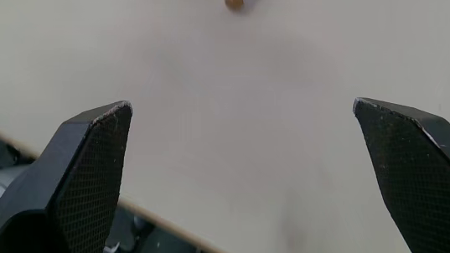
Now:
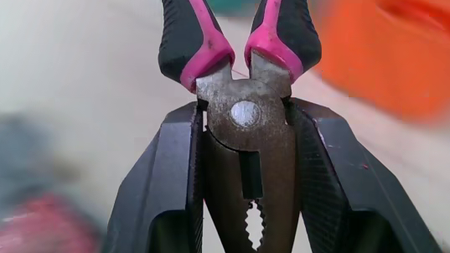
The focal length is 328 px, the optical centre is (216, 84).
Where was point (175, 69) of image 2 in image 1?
moved
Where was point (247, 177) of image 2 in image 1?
moved
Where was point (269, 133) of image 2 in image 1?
moved
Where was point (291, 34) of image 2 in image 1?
moved
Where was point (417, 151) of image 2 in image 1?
out of view
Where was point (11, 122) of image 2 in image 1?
out of view
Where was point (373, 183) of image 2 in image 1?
on the gripper
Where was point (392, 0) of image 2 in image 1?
out of view
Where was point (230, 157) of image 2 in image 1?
moved
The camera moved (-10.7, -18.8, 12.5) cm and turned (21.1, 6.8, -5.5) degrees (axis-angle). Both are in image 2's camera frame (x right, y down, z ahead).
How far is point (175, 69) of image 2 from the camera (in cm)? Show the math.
In image 1: it moved, so can't triangulate
Estimated depth: about 9.0 cm
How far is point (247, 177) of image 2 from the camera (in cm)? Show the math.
In image 1: it moved, so can't triangulate
Estimated depth: about 7.9 cm
